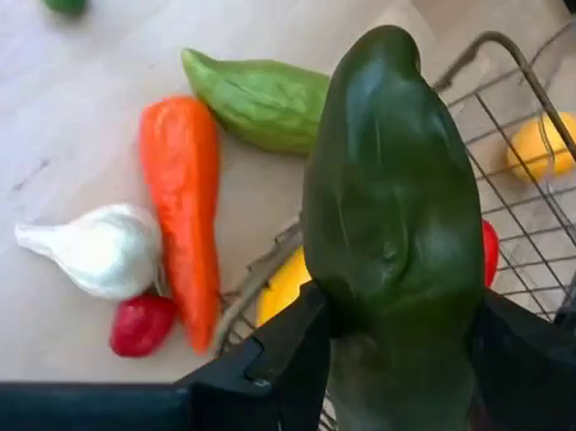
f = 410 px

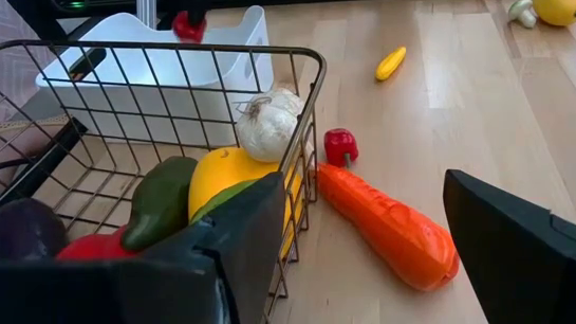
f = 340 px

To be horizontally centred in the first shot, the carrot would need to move right.
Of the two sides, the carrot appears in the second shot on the right.
